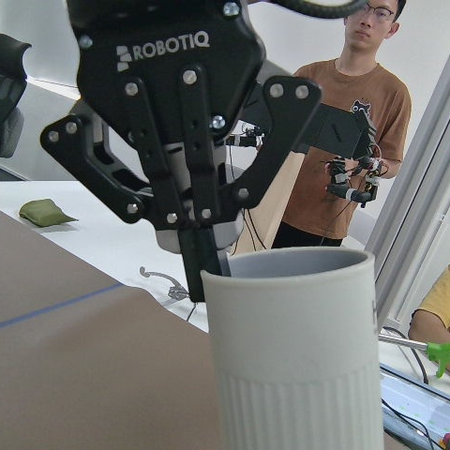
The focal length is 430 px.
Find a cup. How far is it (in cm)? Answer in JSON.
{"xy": [292, 328], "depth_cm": 16.7}
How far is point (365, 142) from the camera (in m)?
1.188
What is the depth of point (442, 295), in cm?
131.7
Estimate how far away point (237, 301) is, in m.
0.172
